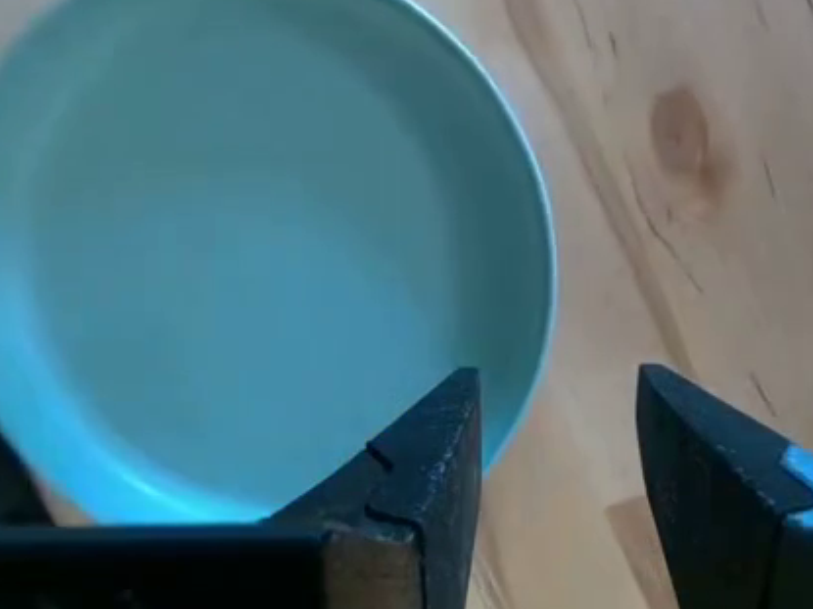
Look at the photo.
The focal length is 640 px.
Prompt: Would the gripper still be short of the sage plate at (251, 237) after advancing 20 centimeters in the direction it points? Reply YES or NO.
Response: NO

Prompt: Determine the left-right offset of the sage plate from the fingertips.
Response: 9.2 centimeters left

